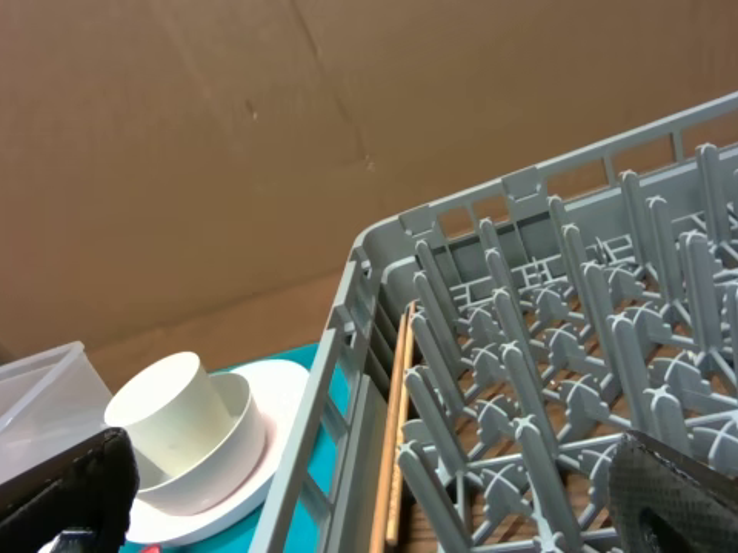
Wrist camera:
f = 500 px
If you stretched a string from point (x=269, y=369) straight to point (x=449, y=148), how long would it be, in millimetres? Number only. 315
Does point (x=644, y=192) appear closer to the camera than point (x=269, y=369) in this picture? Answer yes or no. Yes
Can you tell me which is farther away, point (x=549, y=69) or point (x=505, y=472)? point (x=549, y=69)
